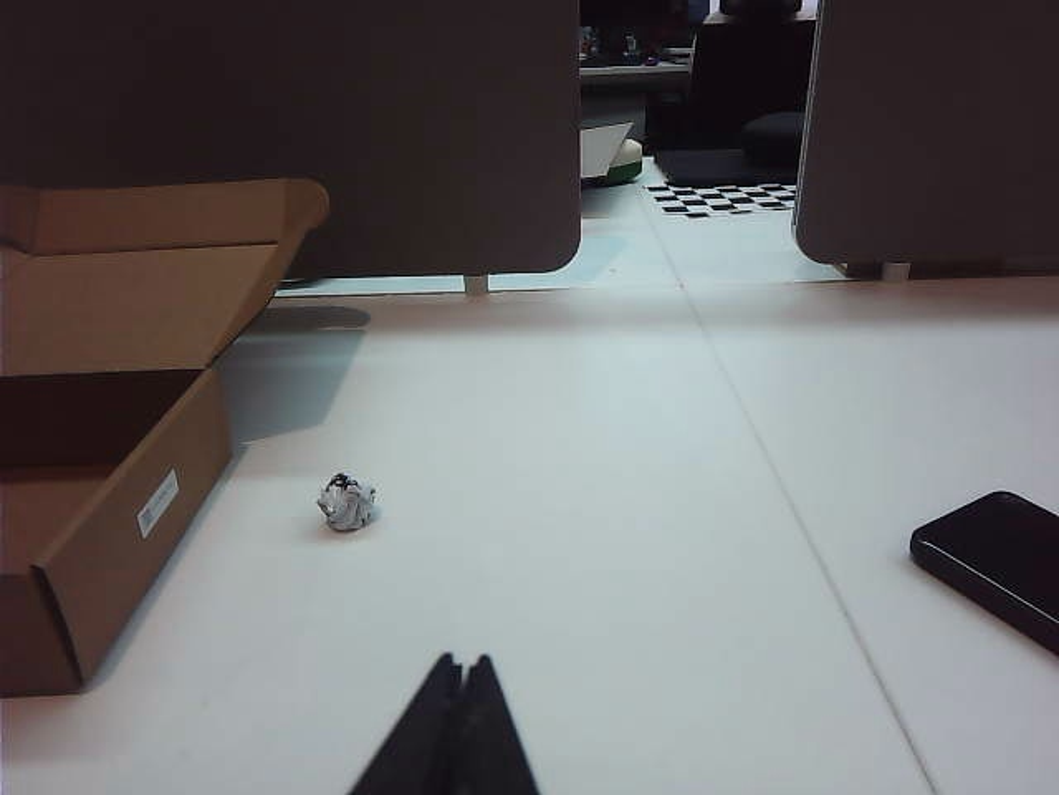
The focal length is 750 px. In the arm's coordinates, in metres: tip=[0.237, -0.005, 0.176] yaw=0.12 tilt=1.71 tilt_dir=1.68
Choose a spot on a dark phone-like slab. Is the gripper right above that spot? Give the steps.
Dark phone-like slab: at (993, 563)
Going straight down, the gripper lands: below the picture
Error right in the picture ≈ 0.208 m
Error up in the picture ≈ 0.214 m
Picture right, in the arm's axes = (cos(yaw), sin(yaw)) = (cos(0.12), sin(0.12)) = (0.993, 0.120)
Picture up, in the arm's axes = (-sin(yaw), cos(yaw)) = (-0.120, 0.993)
Move = error right · picture right + error up · picture up = 0.208 · (0.993, 0.120) + 0.214 · (-0.120, 0.993) = (0.181, 0.237) m
Target = tip + move = (0.237, -0.005) + (0.181, 0.237) = (0.418, 0.232) m
Distance to move = √(0.181² + 0.237²) = 0.298 m
Lined up (within 0.02 m)? 0.298 ≥ 0.02, so no
